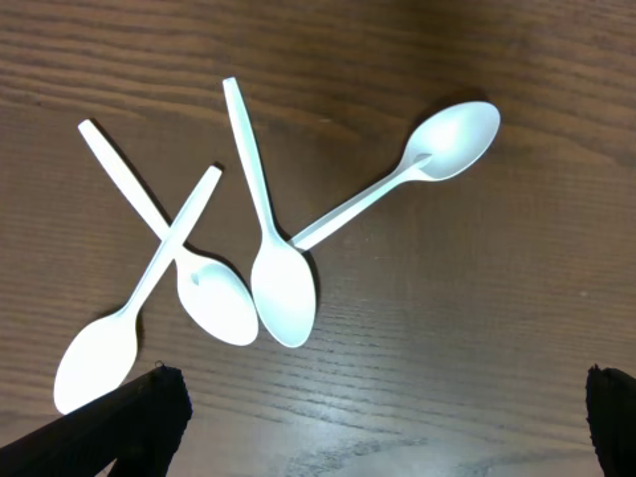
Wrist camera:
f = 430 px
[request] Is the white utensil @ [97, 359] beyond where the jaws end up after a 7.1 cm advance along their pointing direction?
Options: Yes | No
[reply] Yes
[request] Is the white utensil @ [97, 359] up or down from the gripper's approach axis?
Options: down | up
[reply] down
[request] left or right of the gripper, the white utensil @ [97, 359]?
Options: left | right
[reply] left
